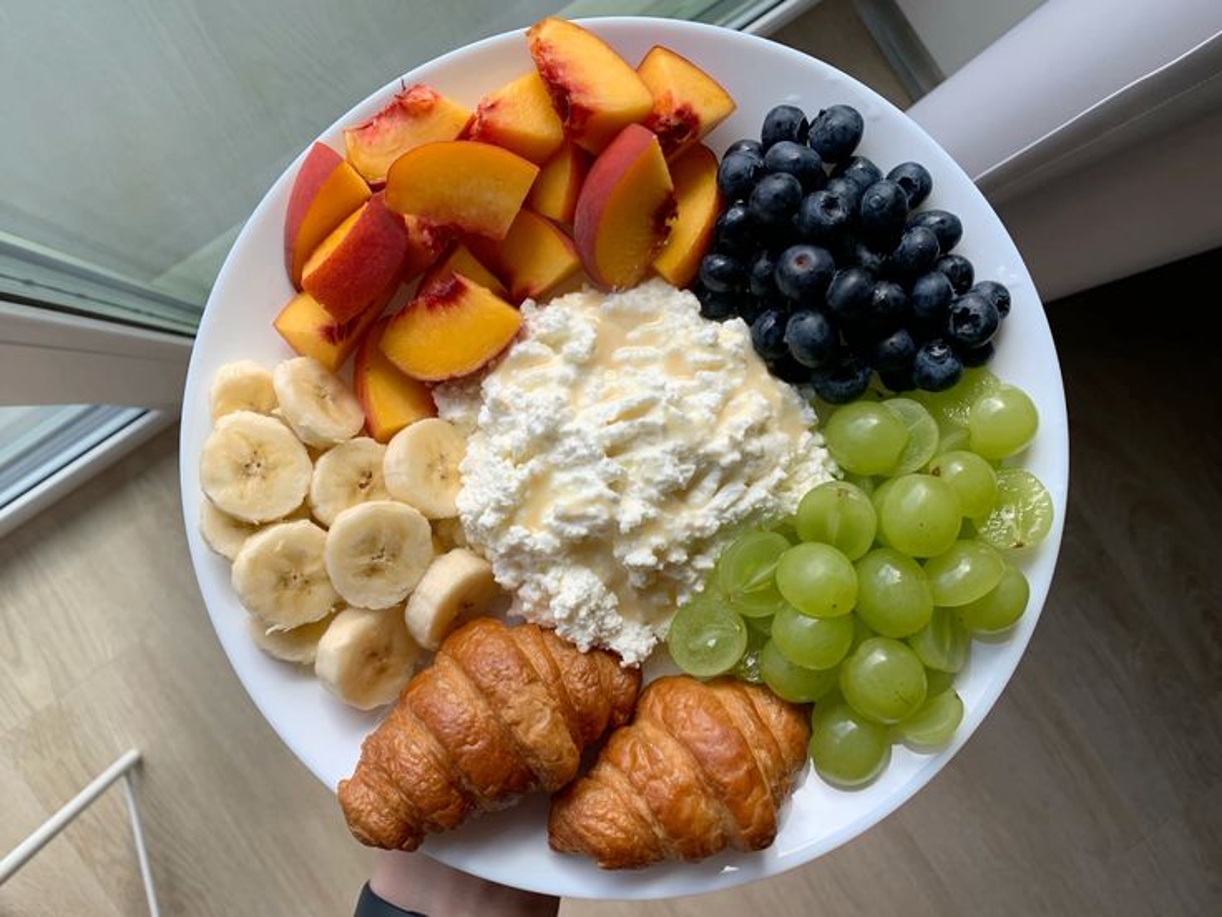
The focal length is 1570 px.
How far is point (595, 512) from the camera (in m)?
0.471
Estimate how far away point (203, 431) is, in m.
0.491
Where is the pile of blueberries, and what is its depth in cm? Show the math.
Location: (844, 264)
Edges: (728, 152), (960, 374)
Apparent span = √((960 - 728)² + (374 - 152)²) = 321 px
Physical span ≈ 9.6 cm
Distance from the camera = focal length · physical span / apparent span = 1570 · 9.6 / 321 = 47.0 cm
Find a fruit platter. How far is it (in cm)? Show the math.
Location: (626, 462)
Edges: (201, 575), (1051, 343)
Apparent span = √((1051 - 201)² + (575 - 343)²) = 881 px
Physical span ≈ 26.8 cm
Distance from the camera = focal length · physical span / apparent span = 1570 · 26.8 / 881 = 47.8 cm
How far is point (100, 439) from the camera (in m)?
0.636
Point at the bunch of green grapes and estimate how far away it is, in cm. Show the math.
Location: (880, 575)
Edges: (787, 698), (1016, 389)
Apparent span = √((1016 - 787)² + (698 - 389)²) = 385 px
Physical span ≈ 11.5 cm
Distance from the camera = focal length · physical span / apparent span = 1570 · 11.5 / 385 = 46.9 cm
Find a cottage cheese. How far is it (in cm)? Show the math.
Location: (623, 460)
Edges: (497, 580), (749, 338)
Apparent span = √((749 - 497)² + (580 - 338)²) = 349 px
Physical span ≈ 10.7 cm
Distance from the camera = focal length · physical span / apparent span = 1570 · 10.7 / 349 = 48.1 cm
